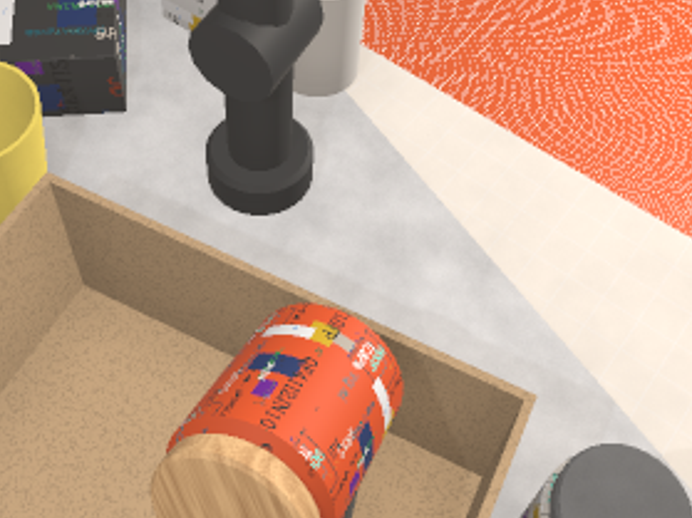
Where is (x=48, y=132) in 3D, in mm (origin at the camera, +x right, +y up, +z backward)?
(-225, 96, -695)

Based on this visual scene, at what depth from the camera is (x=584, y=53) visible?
1.896 m

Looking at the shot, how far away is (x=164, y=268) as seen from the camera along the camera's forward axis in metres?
0.546

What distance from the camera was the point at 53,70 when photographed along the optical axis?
0.661 m

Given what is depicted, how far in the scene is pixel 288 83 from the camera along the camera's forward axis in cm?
58.5

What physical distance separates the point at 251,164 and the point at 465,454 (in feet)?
0.793

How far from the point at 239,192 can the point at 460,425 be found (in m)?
0.227

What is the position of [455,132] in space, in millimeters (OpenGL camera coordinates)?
(86, 100, -723)

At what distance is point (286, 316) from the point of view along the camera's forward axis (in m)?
0.456

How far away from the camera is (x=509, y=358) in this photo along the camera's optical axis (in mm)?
618

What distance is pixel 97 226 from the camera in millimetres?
542

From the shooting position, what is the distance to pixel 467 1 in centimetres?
195.8
